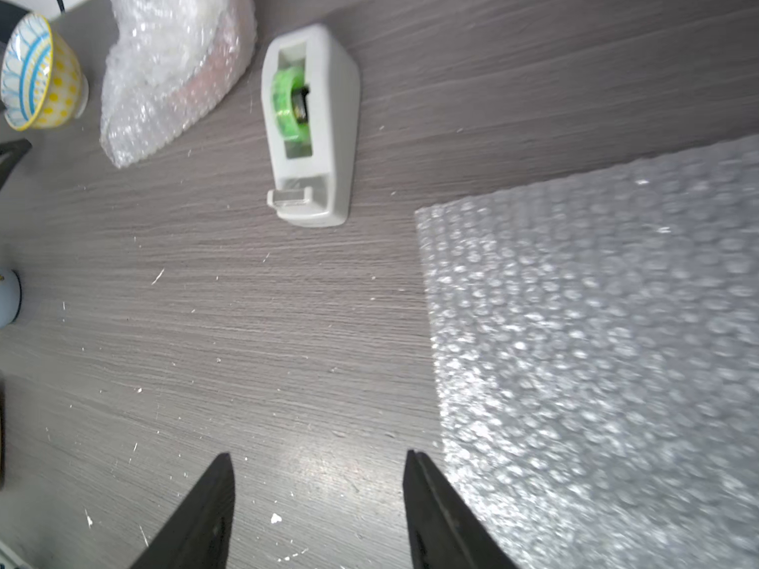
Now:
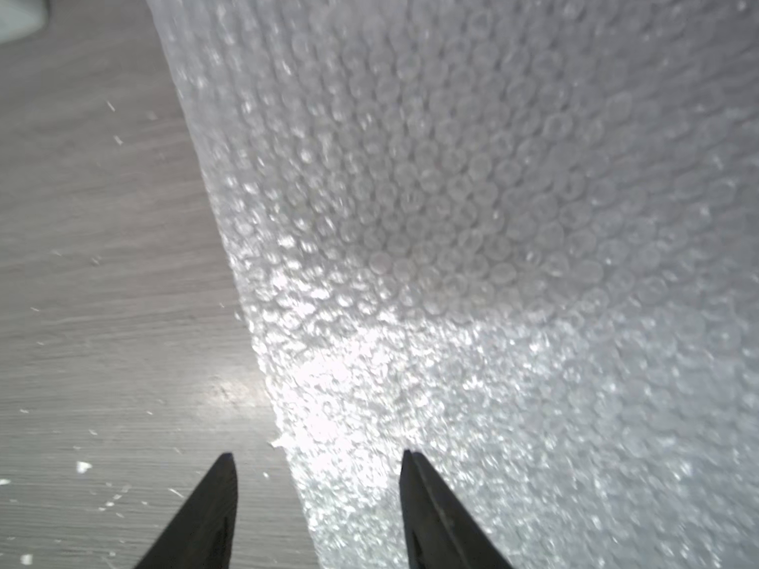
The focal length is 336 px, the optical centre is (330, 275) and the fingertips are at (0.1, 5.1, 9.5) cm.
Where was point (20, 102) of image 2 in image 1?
[312, 260]
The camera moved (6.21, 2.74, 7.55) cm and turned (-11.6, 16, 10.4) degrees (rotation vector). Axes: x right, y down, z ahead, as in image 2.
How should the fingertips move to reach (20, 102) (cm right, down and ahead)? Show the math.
Same point in image 1: (312, 260)
Lens distortion: small
Corrected for the turn = (312, 260) rotated by (11.6, -16, -10.4) degrees = (203, 200)
Parallax in x = 203 - 20 = 183 px
Pixels from centre = 203 - 330 = -127 px
Depth = (focal length × move right - pixels from centre × move ahead) / parallax = (336 × 6.21 - (-127) × 7.55) / 183 = (2086.56 - (-958.85)) / 183 = 3045.41 / 183 = 16.6 cm
Right of the camera ≈ -15.4 cm
Down from the camera ≈ -8.1 cm
From the fingertips = (right, down, depth) - fingertips = (-15.4, -8.1, 16.6) - (0.1, 5.1, 9.5) = (-15.5, -13.2, 7.1) cm
If I closed now, would that point be between the fingertips? no
